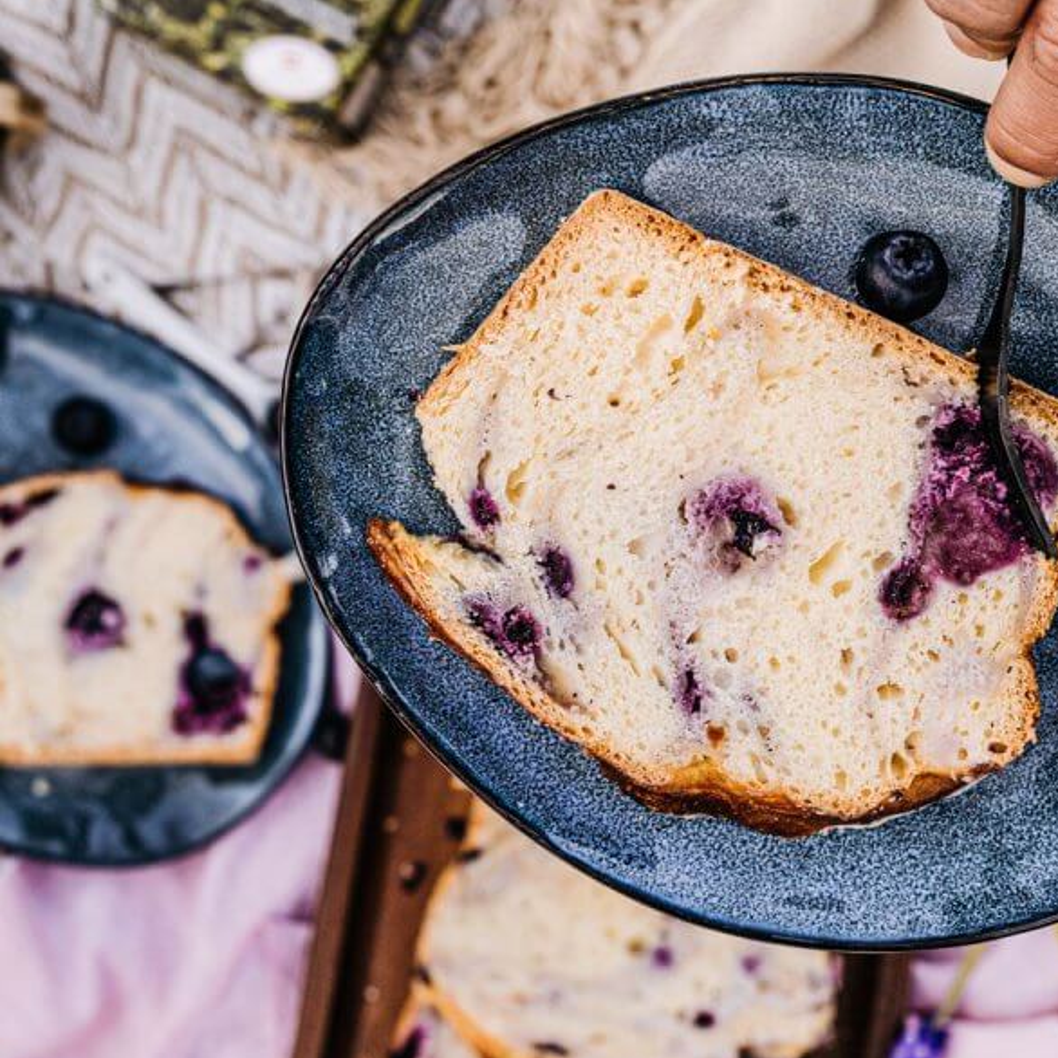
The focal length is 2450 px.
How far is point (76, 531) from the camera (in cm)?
62.5
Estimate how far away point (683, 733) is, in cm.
48.4
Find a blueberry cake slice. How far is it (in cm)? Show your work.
Pixel: (739, 531)
Edges: (446, 365), (1037, 705)
Apparent size = sqrt((1037 - 446)^2 + (705 - 365)^2) = 682 px
True size: about 13.3 cm
Distance = focal length * true size / apparent size = 2450 * 13.3 / 682 = 47.8 cm
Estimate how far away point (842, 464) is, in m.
0.48
